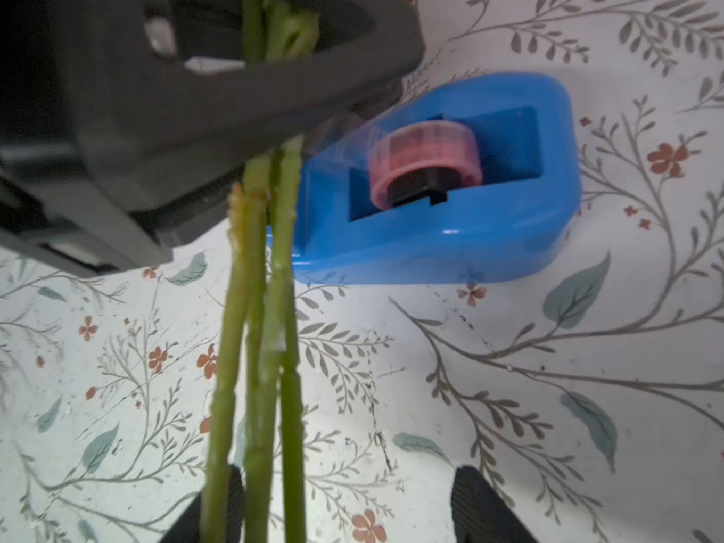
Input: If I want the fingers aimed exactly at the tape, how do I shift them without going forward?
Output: 0.023 meters to the right, then 0.071 meters up
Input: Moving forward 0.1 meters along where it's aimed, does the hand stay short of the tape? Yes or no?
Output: No
